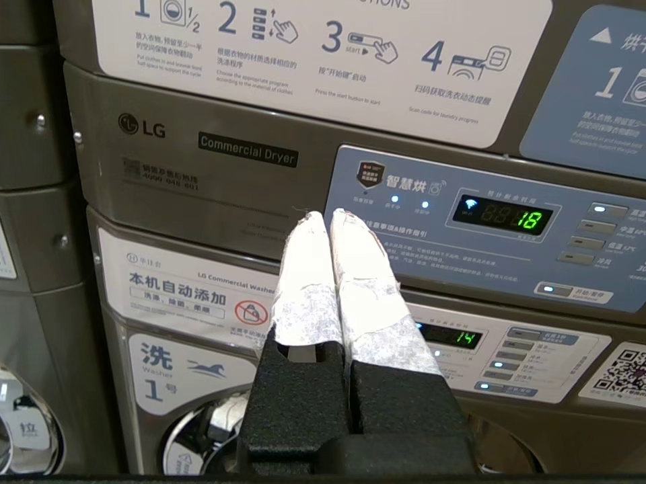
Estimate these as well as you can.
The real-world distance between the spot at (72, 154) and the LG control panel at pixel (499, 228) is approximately 0.386 meters.
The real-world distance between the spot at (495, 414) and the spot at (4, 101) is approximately 0.561 meters.
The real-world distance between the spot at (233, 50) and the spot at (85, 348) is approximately 0.450 meters.
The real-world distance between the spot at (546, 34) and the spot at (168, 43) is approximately 0.234 meters.
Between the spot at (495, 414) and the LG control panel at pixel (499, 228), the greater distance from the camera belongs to the spot at (495, 414).
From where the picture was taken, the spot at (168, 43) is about 0.284 meters away.
